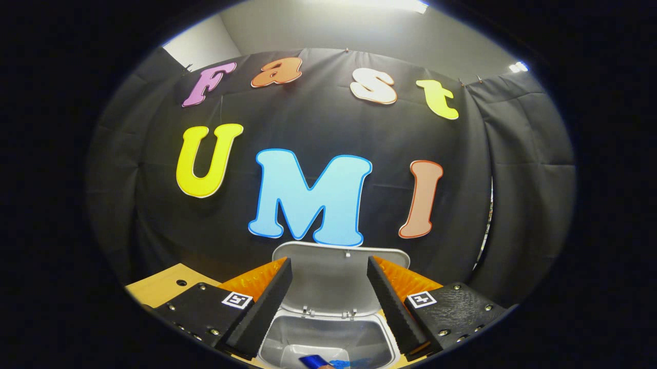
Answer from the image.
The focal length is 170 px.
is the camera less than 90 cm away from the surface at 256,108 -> yes
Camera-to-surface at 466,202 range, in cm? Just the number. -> 47.9
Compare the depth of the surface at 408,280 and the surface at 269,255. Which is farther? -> surface at 269,255
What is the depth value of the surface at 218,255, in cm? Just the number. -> 45.8
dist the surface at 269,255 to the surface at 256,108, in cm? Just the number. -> 56.9
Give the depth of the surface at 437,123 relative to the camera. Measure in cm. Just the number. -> 48.1
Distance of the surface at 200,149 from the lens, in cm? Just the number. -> 44.2
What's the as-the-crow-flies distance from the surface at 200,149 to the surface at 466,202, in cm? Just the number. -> 104.2
